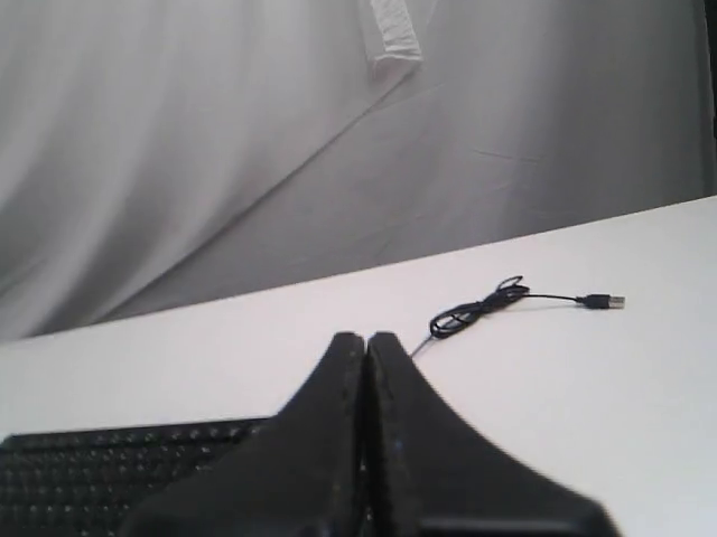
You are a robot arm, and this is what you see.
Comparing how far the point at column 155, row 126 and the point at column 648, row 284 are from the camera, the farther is the point at column 155, row 126.
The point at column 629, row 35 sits 98.7 centimeters from the camera.
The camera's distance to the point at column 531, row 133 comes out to 106.9 centimeters.
